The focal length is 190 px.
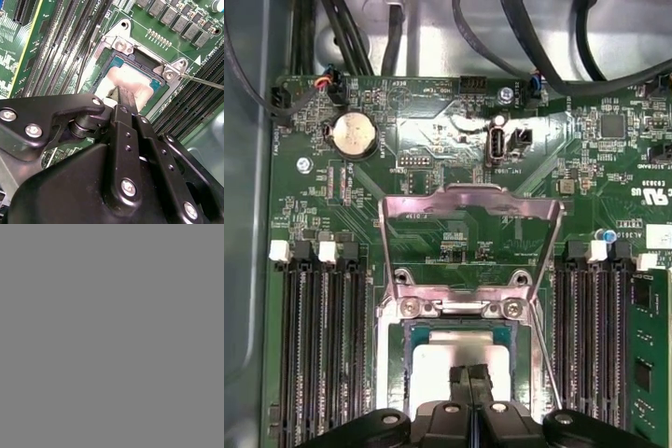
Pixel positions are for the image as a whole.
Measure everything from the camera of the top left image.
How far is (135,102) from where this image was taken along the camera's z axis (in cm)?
16.4

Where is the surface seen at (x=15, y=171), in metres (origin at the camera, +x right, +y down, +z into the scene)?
(-0.035, 0.021, 0.065)

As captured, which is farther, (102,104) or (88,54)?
(88,54)

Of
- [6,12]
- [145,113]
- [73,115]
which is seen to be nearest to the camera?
[73,115]

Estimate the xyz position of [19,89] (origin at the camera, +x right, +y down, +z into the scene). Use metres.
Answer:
(-0.075, -0.019, 0.149)

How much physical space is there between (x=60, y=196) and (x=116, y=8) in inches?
4.98

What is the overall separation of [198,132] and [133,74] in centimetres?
9.5

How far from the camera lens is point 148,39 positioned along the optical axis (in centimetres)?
14.3

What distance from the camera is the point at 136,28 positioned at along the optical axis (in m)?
0.14

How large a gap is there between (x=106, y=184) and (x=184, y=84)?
127 mm

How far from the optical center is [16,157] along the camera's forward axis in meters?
0.07

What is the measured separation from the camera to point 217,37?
0.465ft

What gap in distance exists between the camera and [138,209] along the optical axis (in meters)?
0.07

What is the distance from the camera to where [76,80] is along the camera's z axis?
0.525 feet

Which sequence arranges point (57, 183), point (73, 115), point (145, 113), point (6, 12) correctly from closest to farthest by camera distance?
point (57, 183) → point (73, 115) → point (6, 12) → point (145, 113)

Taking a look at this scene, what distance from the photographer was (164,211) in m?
0.07

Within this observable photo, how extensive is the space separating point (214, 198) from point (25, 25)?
6.37 inches

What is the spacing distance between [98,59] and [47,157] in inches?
5.20

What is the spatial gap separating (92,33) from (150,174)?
109mm

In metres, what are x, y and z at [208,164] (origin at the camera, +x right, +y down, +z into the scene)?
(0.086, 0.046, 0.166)

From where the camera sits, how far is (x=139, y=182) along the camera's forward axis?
0.228 feet

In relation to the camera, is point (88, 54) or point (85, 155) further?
point (88, 54)

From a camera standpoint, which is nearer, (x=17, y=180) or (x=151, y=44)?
(x=17, y=180)
